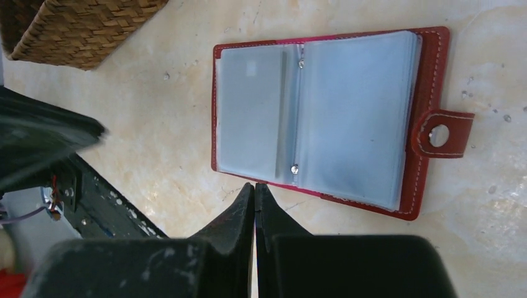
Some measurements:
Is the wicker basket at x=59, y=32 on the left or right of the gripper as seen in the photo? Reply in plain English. I'd say left.
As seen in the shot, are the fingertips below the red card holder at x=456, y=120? Yes.
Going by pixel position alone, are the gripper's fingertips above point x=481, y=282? Yes.
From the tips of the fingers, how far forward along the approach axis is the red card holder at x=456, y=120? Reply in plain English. Around 1.2 cm to go.
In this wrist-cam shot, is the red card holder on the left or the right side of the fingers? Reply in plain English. Looks like right.
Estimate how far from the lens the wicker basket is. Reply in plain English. Its depth is about 24.6 cm.
